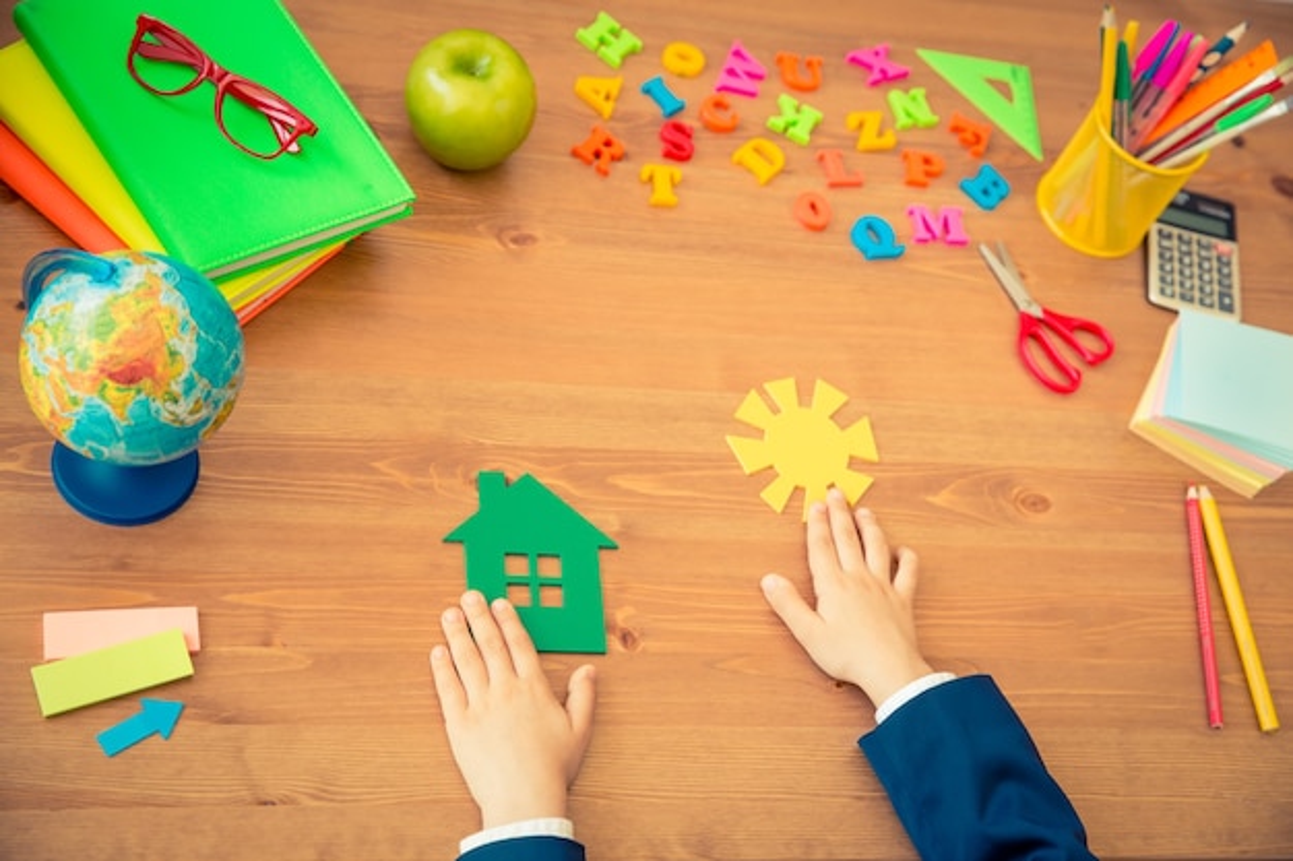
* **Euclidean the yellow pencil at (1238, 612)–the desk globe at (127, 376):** 72.5 centimetres.
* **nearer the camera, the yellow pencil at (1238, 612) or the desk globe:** The desk globe.
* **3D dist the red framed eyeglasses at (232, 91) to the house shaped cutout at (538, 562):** 35.7 centimetres.
